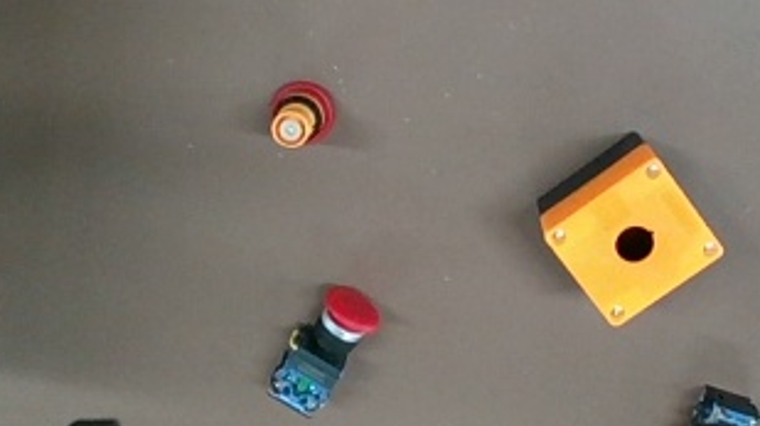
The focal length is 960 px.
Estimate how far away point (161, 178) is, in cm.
58.7
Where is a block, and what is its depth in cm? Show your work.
Location: (621, 222)
Opposite edges: (581, 170), (669, 292)
Span in the image = sqrt((669 - 581)**2 + (292 - 170)**2) = 150 px
Real span ~ 8.7 cm
Depth = focal length * real span / span in the image = 960 * 8.7 / 150 = 55.7 cm
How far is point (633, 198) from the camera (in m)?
0.53
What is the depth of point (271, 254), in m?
0.60
